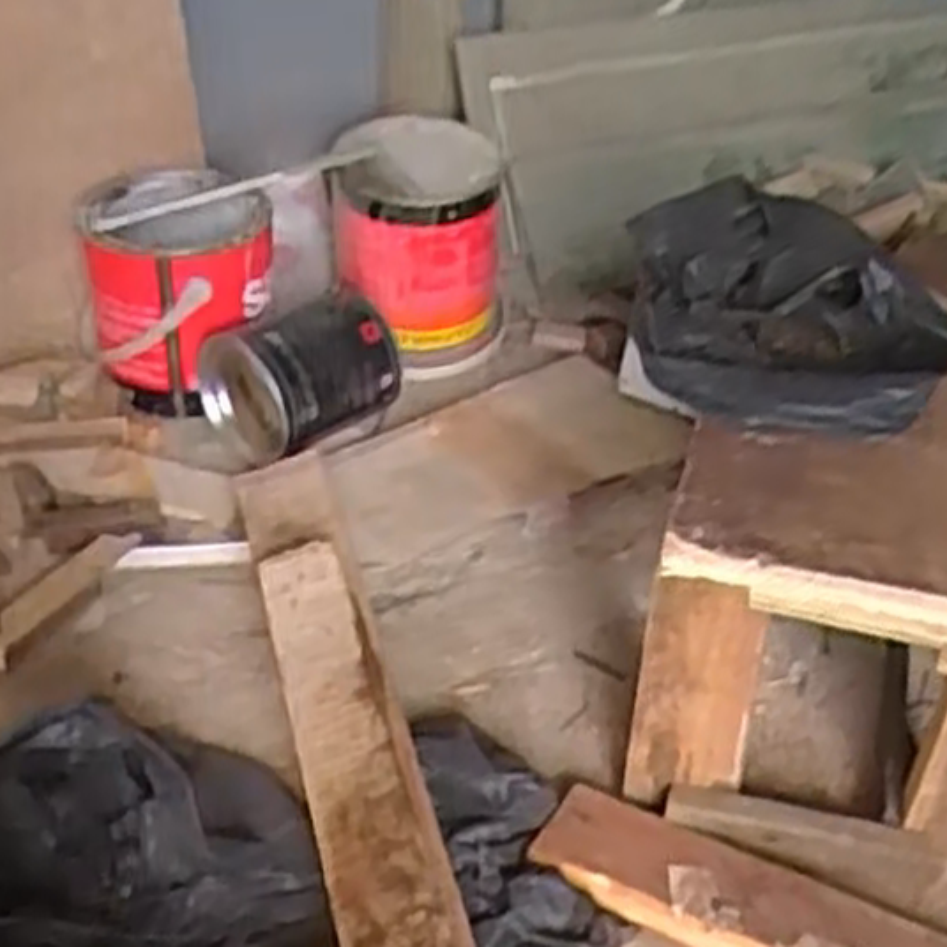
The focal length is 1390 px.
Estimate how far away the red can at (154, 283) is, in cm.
116.1
